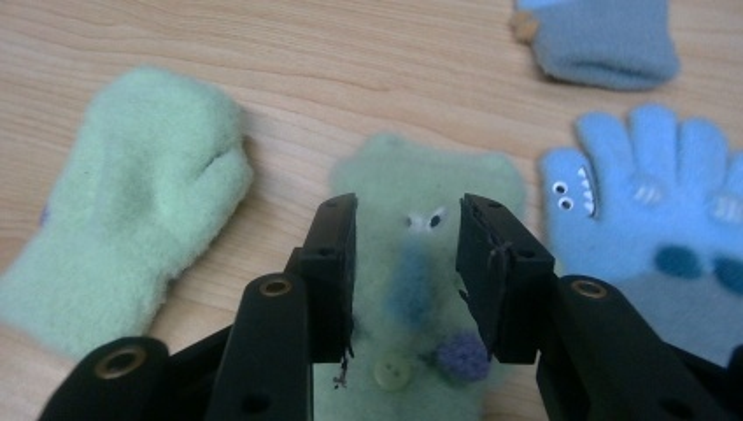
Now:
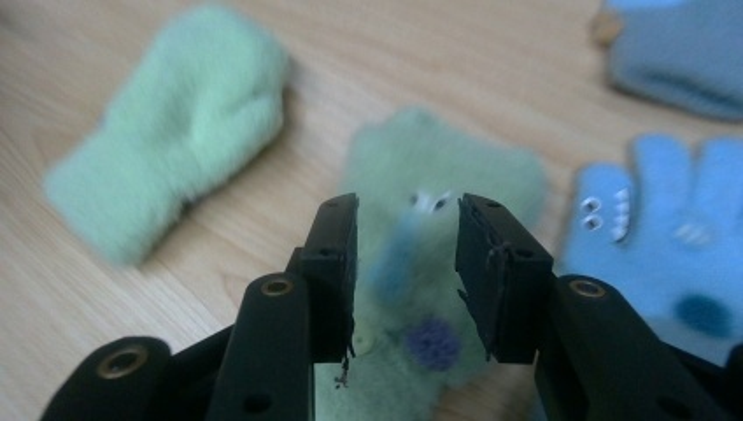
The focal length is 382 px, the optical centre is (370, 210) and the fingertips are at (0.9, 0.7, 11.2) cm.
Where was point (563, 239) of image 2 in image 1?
[545, 224]
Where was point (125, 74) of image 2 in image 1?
[59, 159]
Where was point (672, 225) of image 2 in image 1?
[630, 190]
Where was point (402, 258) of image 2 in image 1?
[417, 283]
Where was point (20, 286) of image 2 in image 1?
out of view
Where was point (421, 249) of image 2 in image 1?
[432, 271]
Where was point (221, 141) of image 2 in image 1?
[194, 208]
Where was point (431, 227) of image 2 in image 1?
[435, 245]
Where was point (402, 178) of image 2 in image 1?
[393, 203]
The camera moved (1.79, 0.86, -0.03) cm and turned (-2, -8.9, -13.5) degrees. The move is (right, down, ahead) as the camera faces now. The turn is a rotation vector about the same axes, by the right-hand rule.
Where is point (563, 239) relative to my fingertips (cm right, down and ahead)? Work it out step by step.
In image 1: (545, 224)
Lens distortion: small
Without the rotation = (545, 224) rotated by (2, 8.9, 13.5) degrees = (614, 263)
Shift in x = 614 − 563 = 51 px
Pixels from centre = 614 − 370 = 244 px
Depth = (focal length × move right − pixels from centre × move ahead) / shift = (382 × 1.79 − 244 × (-0.03)) / 51 = (683.78 − (-7.32)) / 51 = 691.1 / 51 = 13.6 cm
Right of the camera = (x − centre x) × depth / focal length = (563 − 370) × 13.6 / 382 = 6.9 cm
Down from the camera = (y − centre y) × depth / focal length = (239 − 210) × 13.6 / 382 = 1.0 cm
Offset = (right, down, depth) − fingertips = (6.9, 1.0, 13.6) − (0.9, 0.7, 11.2) = (6.0, 0.3, 2.4) cm
Would the fingertips close on that exact spot? no
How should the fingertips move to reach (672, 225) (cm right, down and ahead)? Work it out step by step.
In image 1: (630, 190)
Lens distortion: small
Without the rotation = (630, 190) rotated by (2, 8.9, 13.5) degrees = (726, 250)
Shift in x = 726 − 672 = 54 px
Pixels from centre = 726 − 370 = 356 px
Depth = (focal length × move right − pixels from centre × move ahead) / shift = (382 × 1.79 − 356 × (-0.03)) / 54 = (683.78 − (-10.68)) / 54 = 694.46 / 54 = 12.9 cm
Right of the camera = (x − centre x) × depth / focal length = (672 − 370) × 12.9 / 382 = 10.2 cm
Down from the camera = (y − centre y) × depth / focal length = (225 − 210) × 12.9 / 382 = 0.5 cm
Offset = (right, down, depth) − fingertips = (10.2, 0.5, 12.9) − (0.9, 0.7, 11.2) = (9.3, -0.2, 1.7) cm
Would the fingertips close on that exact spot? no
